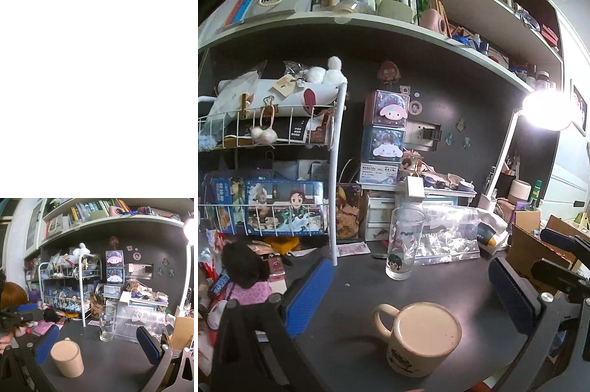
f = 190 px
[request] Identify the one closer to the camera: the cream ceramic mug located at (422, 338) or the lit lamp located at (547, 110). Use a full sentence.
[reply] Depth-wise, of the cream ceramic mug located at (422, 338) and the lit lamp located at (547, 110), the nearer is the cream ceramic mug.
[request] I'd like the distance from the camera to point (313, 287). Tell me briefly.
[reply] The camera sees point (313, 287) at a depth of 0.085m.
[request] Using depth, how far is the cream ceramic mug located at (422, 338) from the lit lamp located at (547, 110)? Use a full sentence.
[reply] The segment joining the cream ceramic mug located at (422, 338) and the lit lamp located at (547, 110) has a length of 0.576m.
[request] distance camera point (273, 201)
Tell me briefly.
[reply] In camera coordinates, point (273, 201) has a depth of 0.307m.
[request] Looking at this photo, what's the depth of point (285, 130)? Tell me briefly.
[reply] Point (285, 130) appears at a camera distance of 0.261m.
